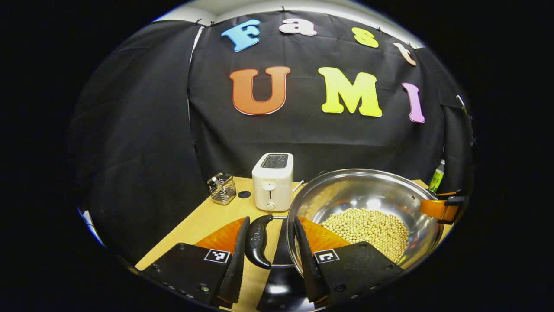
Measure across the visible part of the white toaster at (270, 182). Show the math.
True size ≈ 11.4 cm
Edges: (252, 182), (292, 182)
Apparent size = 292 - 252 = 40 px
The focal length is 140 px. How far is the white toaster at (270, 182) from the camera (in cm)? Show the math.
Depth = focal length * true size / apparent size = 140 * 11.4 / 40 = 39.9 cm
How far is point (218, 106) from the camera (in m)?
0.621
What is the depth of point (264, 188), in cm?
38.0
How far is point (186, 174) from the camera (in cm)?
62.4
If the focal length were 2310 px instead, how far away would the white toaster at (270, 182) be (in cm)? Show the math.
Depth = focal length * true size / apparent size = 2310 * 11.4 / 40 = 658.4 cm
